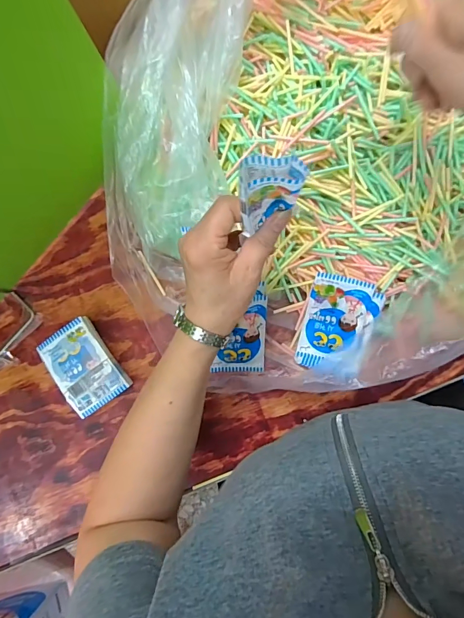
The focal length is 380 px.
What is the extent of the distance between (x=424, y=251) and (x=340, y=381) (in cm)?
17.2

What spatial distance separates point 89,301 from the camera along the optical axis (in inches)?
19.68

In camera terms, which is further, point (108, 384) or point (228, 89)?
point (108, 384)

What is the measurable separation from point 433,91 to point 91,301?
0.424 metres

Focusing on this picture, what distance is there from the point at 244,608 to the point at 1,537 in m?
0.438

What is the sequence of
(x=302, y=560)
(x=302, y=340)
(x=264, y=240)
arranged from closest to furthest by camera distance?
(x=302, y=560) < (x=264, y=240) < (x=302, y=340)

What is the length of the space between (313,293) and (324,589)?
30.0 cm

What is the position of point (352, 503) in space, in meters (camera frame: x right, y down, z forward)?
(0.072, 0.117, 0.230)

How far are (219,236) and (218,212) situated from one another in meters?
0.018

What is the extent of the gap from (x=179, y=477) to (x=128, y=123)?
347 millimetres

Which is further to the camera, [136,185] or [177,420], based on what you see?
[136,185]

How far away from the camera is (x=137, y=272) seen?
1.500ft

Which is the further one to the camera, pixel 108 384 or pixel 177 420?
pixel 108 384

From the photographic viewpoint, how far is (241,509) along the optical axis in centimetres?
24.9

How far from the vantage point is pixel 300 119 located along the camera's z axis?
16.11 inches

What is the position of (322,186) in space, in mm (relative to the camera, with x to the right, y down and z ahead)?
(98, -133, 416)

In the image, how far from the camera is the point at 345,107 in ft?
1.326

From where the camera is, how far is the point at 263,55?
0.430m

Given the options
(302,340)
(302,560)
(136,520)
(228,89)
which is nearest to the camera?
(302,560)

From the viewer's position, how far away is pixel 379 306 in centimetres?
43.8

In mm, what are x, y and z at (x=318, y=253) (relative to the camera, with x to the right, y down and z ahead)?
(99, -64, 439)

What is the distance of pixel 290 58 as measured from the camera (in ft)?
1.386

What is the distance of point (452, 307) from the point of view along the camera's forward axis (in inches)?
17.31
